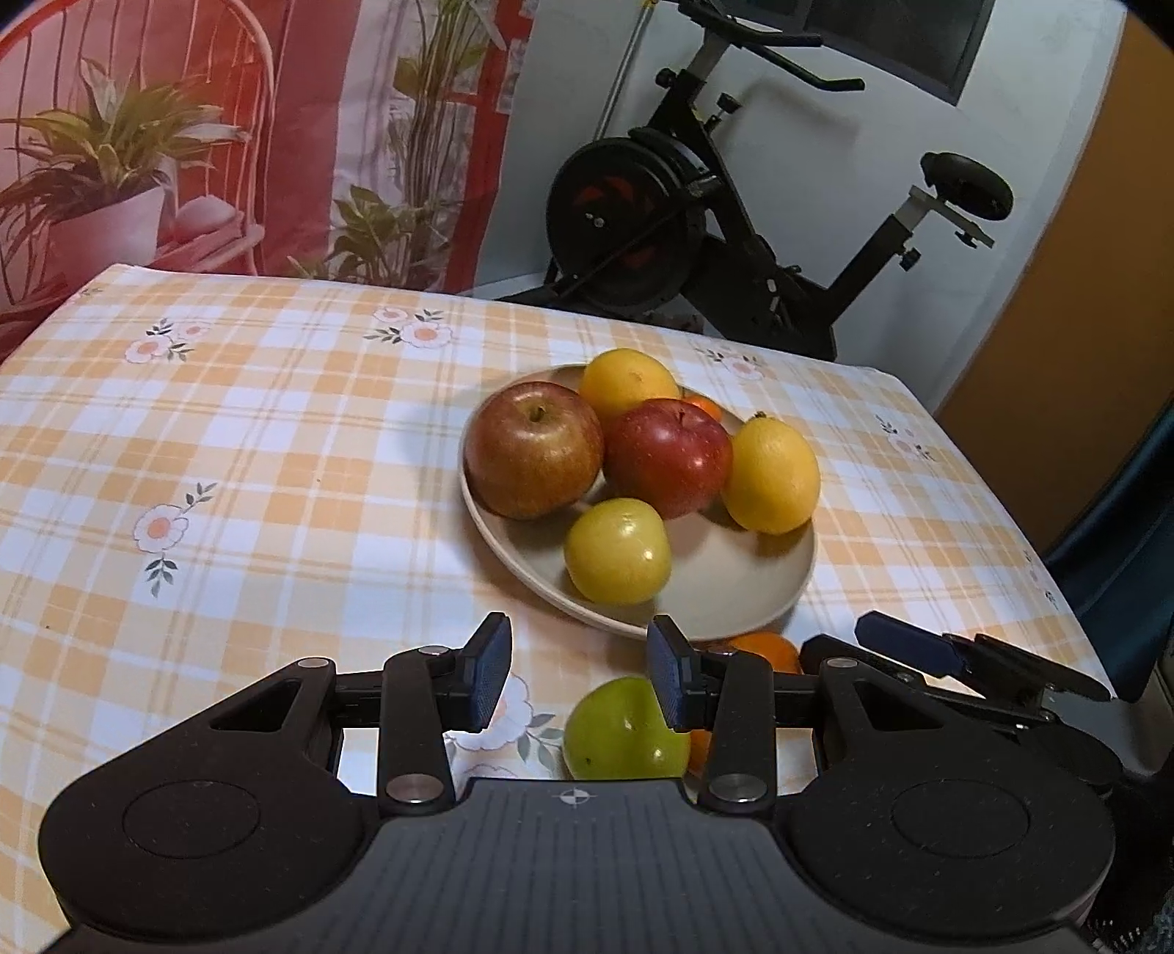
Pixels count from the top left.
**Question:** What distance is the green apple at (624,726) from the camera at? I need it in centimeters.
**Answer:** around 16.9 cm

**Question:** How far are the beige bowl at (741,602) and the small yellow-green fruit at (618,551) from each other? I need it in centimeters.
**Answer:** around 8.3 cm

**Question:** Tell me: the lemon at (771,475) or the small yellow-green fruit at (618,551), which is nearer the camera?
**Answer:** the small yellow-green fruit

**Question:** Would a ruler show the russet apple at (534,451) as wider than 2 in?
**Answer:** yes

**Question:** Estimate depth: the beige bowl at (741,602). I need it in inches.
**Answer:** around 10.4 in

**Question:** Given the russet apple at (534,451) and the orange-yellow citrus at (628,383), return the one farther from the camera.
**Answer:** the orange-yellow citrus

